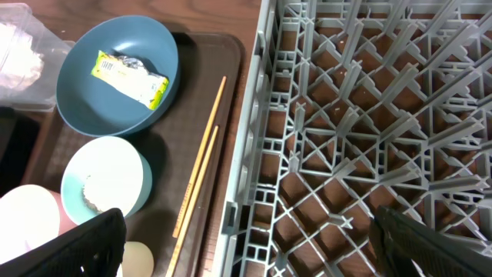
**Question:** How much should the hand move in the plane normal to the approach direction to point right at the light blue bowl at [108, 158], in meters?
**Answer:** The alignment correction needed for the light blue bowl at [108, 158] in the tool frame is 0.201m to the left and 0.110m down.

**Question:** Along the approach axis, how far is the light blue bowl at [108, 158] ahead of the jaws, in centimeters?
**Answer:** The approach depth from the fingertips to the light blue bowl at [108, 158] is about 24.7cm.

